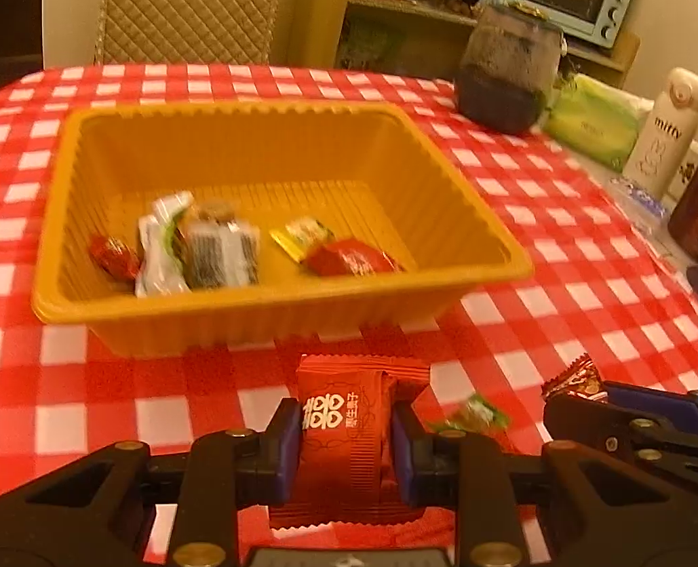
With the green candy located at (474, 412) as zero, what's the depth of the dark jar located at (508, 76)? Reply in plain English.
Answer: That's about 30.8 cm.
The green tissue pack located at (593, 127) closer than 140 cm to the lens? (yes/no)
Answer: Yes.
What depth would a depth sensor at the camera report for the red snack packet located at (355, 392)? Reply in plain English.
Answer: About 14.0 cm from the camera.
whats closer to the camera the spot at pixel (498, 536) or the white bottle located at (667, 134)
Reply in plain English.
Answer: The spot at pixel (498, 536), by the look of it.
